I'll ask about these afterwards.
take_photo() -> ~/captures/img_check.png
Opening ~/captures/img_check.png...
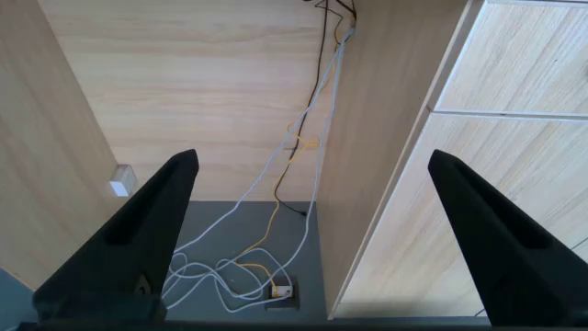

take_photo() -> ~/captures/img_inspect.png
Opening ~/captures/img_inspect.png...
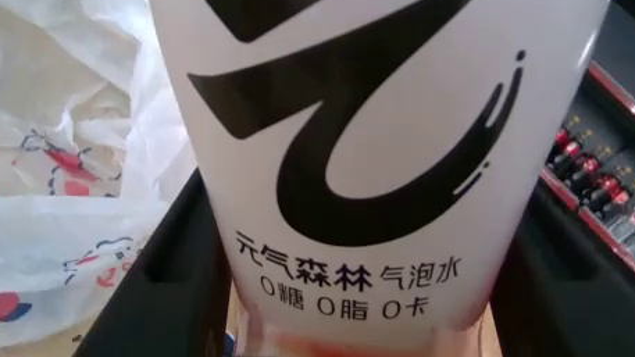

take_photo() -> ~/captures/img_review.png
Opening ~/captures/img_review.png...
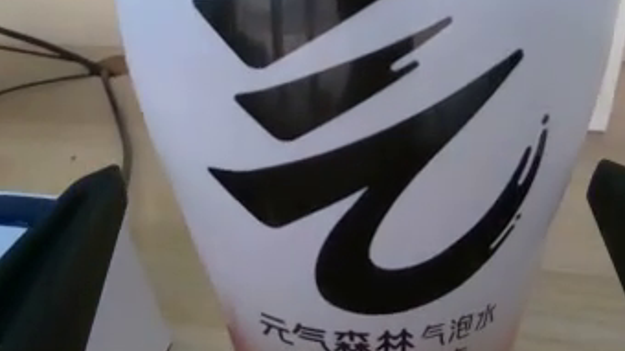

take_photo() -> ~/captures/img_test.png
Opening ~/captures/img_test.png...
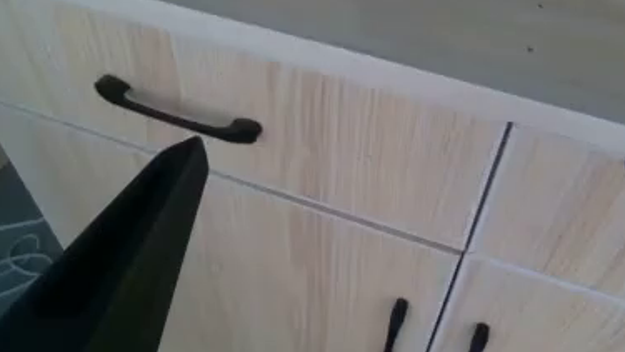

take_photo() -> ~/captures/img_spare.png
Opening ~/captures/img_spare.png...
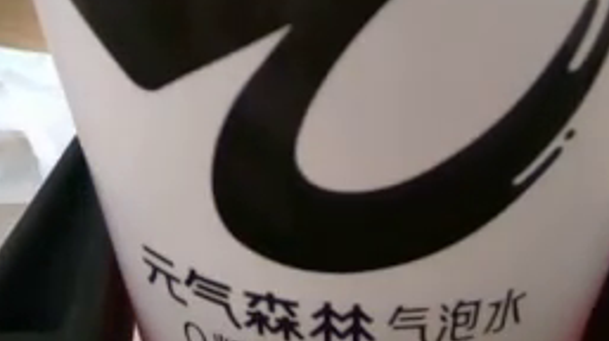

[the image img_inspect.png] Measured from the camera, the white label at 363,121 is 0.058 m away.
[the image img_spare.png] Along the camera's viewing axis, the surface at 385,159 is 0.064 m out.
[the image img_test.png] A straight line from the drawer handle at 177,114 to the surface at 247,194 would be 0.087 m long.
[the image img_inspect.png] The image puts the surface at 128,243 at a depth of 0.261 m.
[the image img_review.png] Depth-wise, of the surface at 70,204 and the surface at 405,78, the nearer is the surface at 405,78.
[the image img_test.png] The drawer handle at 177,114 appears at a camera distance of 0.412 m.
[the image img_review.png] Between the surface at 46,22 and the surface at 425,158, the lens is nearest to the surface at 425,158.
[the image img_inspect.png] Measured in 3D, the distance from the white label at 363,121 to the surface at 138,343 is 0.047 m.
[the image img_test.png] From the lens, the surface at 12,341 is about 0.074 m away.
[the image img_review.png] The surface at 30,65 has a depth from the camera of 0.509 m.
